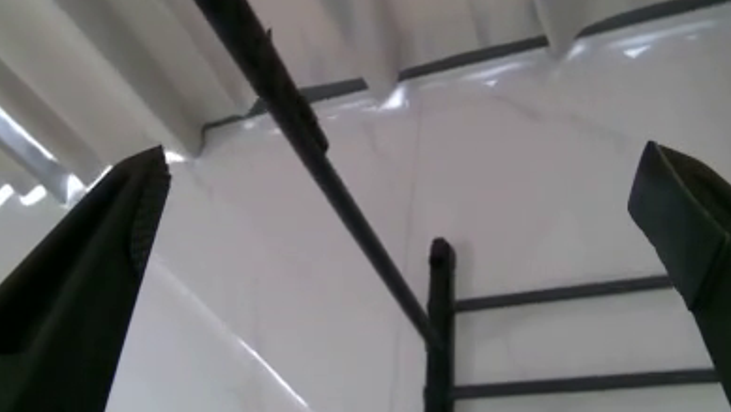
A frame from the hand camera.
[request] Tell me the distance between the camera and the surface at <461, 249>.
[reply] 1.1 meters.
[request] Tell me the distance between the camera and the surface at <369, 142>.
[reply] 1.3 meters.
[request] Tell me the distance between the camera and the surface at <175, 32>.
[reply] 1.4 meters.
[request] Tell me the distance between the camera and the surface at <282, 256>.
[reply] 1.2 meters.
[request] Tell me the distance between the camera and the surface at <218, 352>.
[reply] 1.1 meters.
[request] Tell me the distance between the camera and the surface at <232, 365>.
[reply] 1.1 meters.
